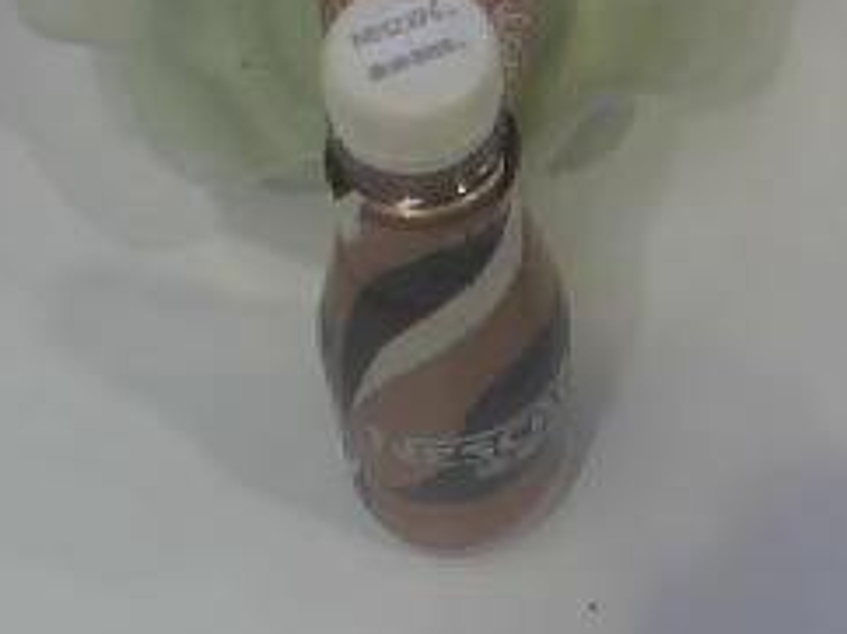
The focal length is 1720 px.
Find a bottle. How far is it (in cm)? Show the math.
Pixel: (442, 292)
Edges: (330, 266), (551, 266)
Size in the image = 551 - 330 = 221 px
True size: about 4.7 cm
Depth = focal length * true size / size in the image = 1720 * 4.7 / 221 = 36.6 cm
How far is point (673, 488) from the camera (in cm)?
44.0
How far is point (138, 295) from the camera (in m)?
0.483
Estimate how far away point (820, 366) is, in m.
0.451
